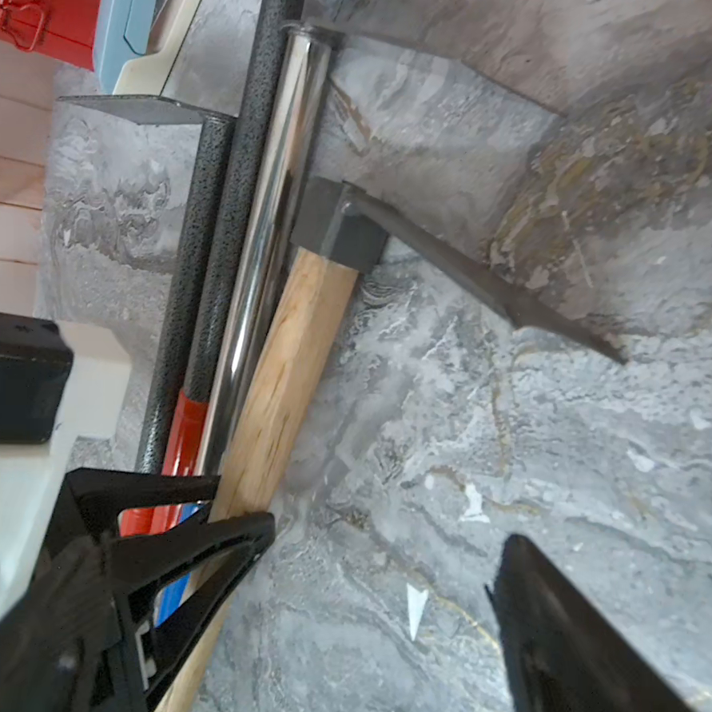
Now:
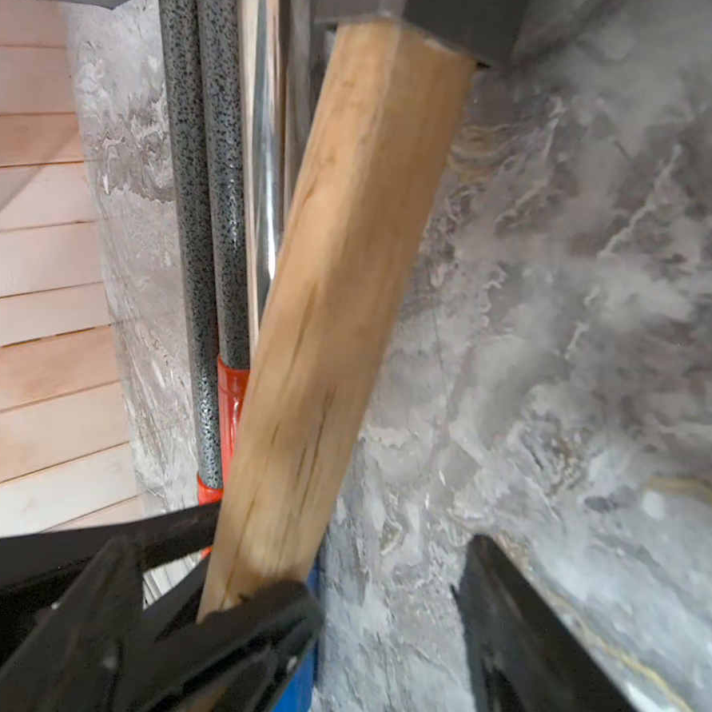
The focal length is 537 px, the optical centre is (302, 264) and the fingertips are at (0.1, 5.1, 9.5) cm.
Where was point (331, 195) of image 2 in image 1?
[293, 323]
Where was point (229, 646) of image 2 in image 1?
[229, 535]
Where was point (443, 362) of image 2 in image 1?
[338, 408]
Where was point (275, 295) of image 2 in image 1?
[263, 364]
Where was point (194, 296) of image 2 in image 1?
[169, 344]
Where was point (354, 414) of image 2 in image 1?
[295, 429]
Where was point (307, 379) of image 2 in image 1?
[277, 408]
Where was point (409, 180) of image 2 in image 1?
[332, 317]
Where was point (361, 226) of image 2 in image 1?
[307, 339]
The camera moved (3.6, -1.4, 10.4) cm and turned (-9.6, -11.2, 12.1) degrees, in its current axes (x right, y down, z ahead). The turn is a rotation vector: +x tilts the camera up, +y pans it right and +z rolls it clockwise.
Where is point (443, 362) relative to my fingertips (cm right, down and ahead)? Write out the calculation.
In image 1: (338, 408)
Lens distortion: small, but non-square pixels can throw off triangulation
Depth ≈ 14.5 cm
Right of the camera = (x - centre x) * depth / focal length = (443 - 302) * 14.5 / 537 = 3.8 cm
Down from the camera = (y - centre y) * depth / focal length = (362 - 264) * 14.5 / 537 = 2.6 cm
From the fingertips = (right, down, depth) - fingertips = (3.8, 2.6, 14.5) - (0.1, 5.1, 9.5) = (3.7, -2.5, 5.0) cm
Would closing now pinch that exact spot? no
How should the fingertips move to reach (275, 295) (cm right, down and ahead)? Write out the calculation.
In image 1: (263, 364)
Lens distortion: small
Without the rotation = (263, 364) rotated by (9.6, 11.2, -12.1) degrees = (380, 269)
Parallax in x = 380 - 275 = 105 px
Pixels from centre = 380 - 302 = 78 px
Depth = (focal length * move right - pixels from centre * move ahead) / parallax = (537 * 3.6 - 78 * 10.4) / 105 = (1933.2 - 811.2) / 105 = 1122 / 105 = 10.7 cm
Right of the camera = (x - centre x) * depth / focal length = (275 - 302) * 10.7 / 537 = -0.5 cm
Down from the camera = (y - centre y) * depth / focal length = (295 - 264) * 10.7 / 537 = 0.6 cm
From the fingertips = (right, down, depth) - fingertips = (-0.5, 0.6, 10.7) - (0.1, 5.1, 9.5) = (-0.6, -4.5, 1.2) cm
Would closing now pinch that exact spot? no
